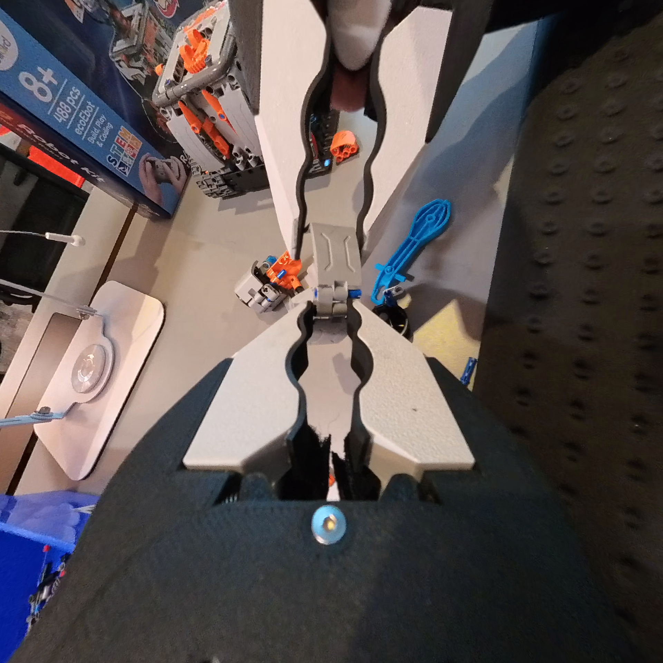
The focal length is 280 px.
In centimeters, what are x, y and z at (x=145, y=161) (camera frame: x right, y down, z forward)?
(-22.9, -21.0, 34.3)

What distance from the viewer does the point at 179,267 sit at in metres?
0.351

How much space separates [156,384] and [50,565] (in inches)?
8.48

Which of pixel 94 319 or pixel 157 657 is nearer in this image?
pixel 157 657

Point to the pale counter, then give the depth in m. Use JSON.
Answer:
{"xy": [201, 251], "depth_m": 0.342}

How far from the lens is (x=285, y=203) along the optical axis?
13.3 cm

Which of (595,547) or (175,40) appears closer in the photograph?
(595,547)

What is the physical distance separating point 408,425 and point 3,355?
343.9 centimetres

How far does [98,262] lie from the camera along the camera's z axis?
438mm

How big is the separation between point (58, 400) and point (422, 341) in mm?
465

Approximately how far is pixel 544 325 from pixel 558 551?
148mm

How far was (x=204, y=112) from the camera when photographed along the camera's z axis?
25.2 cm

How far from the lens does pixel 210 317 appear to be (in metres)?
0.305

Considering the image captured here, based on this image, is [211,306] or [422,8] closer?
[422,8]

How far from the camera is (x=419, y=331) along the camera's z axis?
0.691 ft

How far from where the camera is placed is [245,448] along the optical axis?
6.6 cm

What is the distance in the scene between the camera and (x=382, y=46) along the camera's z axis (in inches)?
4.22

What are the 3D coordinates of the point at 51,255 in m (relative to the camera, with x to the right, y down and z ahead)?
(-1.148, -0.314, 1.142)
